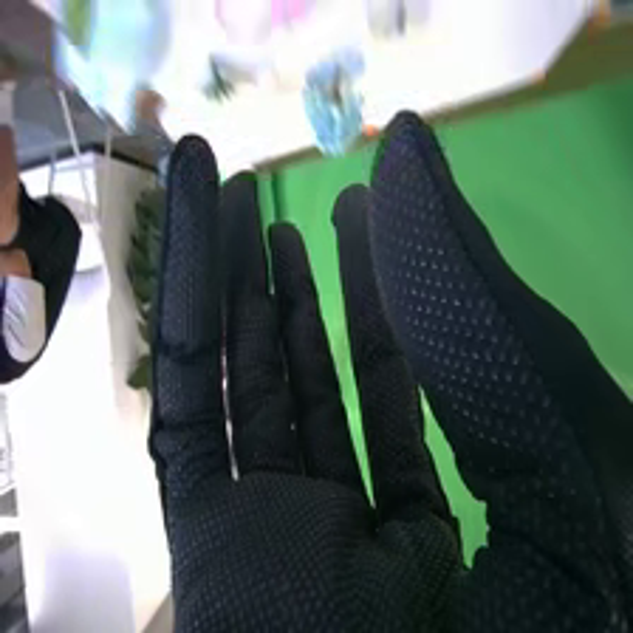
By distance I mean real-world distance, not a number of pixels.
Pixel (600, 278) lies at a distance from pixel (91, 436) of about 316 cm.
Pixel (80, 193) lies at a distance from pixel (521, 165) of about 269 cm.
Pixel (111, 250) lies at a distance from pixel (108, 560) of about 140 cm.
The camera sees pixel (108, 560) at a depth of 255 cm.
